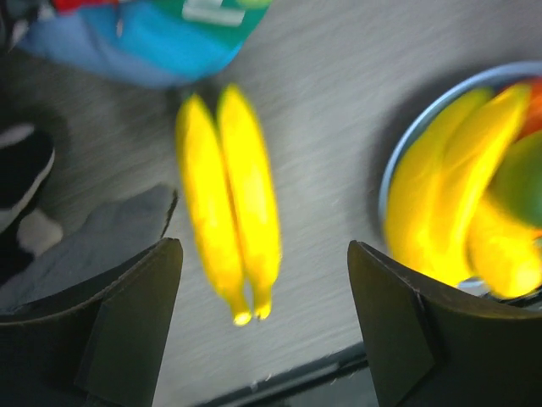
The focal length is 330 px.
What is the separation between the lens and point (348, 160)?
0.954 feet

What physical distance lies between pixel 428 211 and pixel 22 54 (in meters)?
0.316

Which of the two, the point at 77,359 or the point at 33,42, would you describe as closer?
the point at 77,359

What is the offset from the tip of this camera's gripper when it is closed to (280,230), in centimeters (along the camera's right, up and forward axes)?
(1.2, -0.5, 16.2)

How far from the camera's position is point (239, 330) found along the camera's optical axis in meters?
0.355

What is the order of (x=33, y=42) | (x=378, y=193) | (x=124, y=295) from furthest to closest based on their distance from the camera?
(x=378, y=193), (x=33, y=42), (x=124, y=295)

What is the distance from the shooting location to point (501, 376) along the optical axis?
2.21 inches

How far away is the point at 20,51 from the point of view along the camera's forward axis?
237 millimetres

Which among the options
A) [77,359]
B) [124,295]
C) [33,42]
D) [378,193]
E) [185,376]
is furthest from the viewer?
[185,376]

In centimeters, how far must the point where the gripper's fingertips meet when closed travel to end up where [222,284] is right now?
11.3

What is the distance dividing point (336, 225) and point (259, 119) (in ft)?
0.400

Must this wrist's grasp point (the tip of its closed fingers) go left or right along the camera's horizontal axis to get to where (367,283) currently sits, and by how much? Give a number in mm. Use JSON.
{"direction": "right", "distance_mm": 37}

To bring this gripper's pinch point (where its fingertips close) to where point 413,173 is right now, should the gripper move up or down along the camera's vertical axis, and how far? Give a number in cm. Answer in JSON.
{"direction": "up", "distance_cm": 4.2}

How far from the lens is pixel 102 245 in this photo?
0.608 ft

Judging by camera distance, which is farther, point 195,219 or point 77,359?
point 195,219

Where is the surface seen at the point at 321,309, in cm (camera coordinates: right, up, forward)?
(5.3, -11.1, 35.3)

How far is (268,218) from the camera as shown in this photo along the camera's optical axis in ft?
0.800

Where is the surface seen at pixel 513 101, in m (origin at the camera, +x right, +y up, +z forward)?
(0.160, 0.069, 0.217)

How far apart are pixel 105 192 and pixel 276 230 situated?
5.97 inches

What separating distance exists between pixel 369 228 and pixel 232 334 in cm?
18.3

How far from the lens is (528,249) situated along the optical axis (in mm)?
242

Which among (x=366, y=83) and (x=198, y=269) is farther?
(x=198, y=269)

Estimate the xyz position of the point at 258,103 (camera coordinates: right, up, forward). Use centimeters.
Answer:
(-1.0, 8.1, 26.6)

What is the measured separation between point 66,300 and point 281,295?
27.4cm

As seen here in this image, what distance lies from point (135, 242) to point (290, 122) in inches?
6.04

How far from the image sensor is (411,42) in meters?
0.257

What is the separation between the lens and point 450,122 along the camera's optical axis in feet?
0.790
